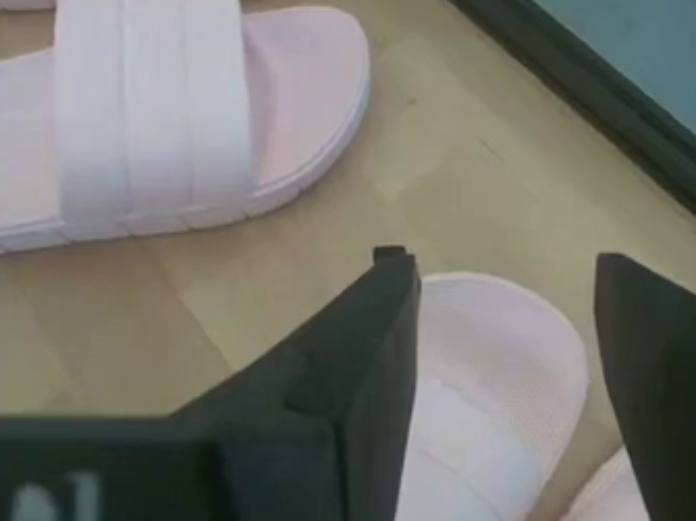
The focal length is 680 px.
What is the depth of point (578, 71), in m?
0.33
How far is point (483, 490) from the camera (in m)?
0.19
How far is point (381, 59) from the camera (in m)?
0.34
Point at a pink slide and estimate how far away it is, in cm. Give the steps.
Location: (161, 127)
Edge pixels: (56, 34), (84, 239)
Span in the image = sqrt((84 - 56)^2 + (239 - 34)^2) = 207 px
Physical span ≈ 8.1 cm
Depth = focal length * physical span / span in the image = 680 * 8.1 / 207 = 26.6 cm
